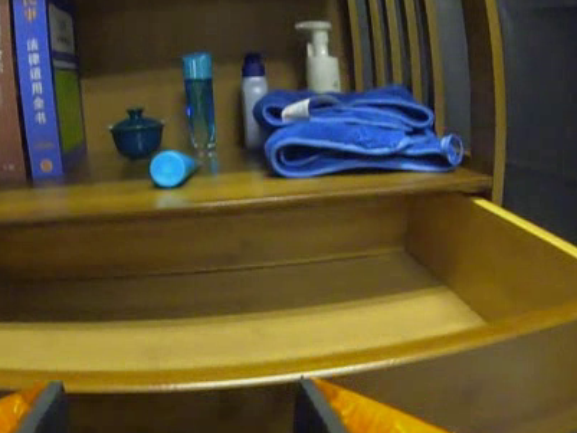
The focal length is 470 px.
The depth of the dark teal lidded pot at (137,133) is 21.4 in.
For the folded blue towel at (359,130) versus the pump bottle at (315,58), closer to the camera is the folded blue towel.
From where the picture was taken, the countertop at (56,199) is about 14.9 in away.
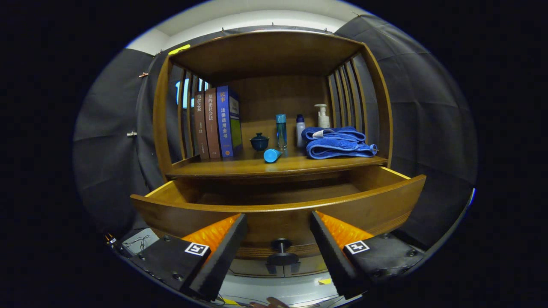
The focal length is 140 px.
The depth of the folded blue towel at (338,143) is 12.5 in.
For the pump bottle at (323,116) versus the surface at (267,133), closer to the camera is the pump bottle at (323,116).
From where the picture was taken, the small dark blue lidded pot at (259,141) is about 19.0 in away.
